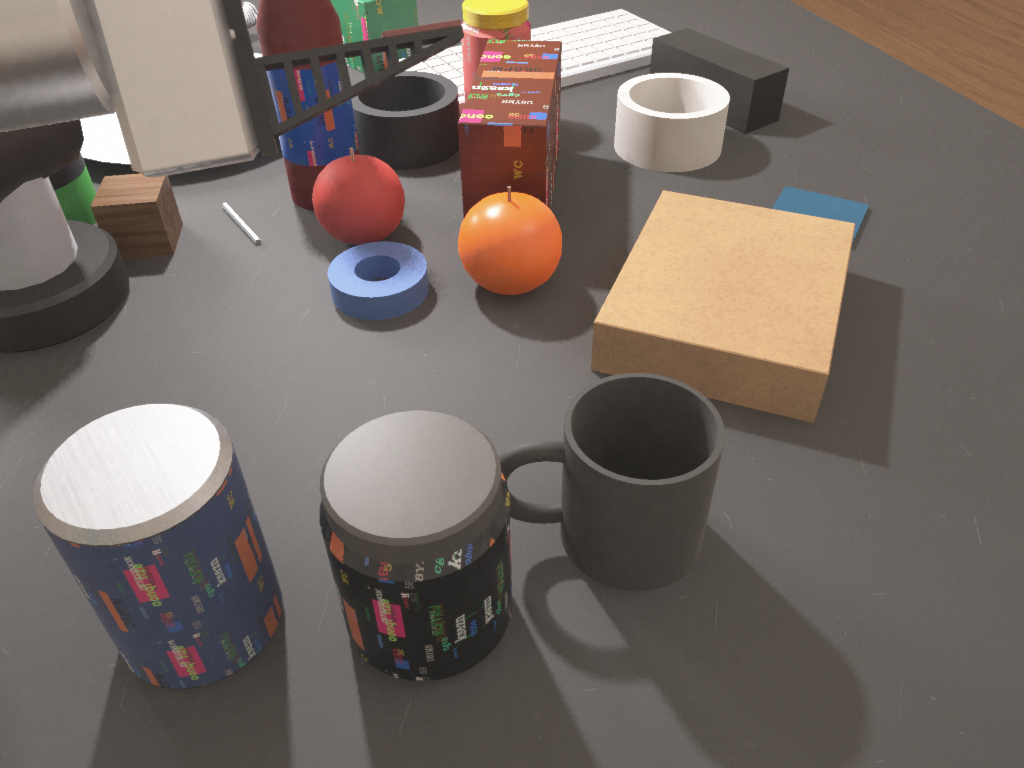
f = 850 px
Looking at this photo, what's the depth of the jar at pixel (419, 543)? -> Approximately 31.2 centimetres
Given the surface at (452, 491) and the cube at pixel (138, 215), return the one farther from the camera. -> The cube at pixel (138, 215)
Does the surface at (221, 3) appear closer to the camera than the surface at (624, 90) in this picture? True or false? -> True
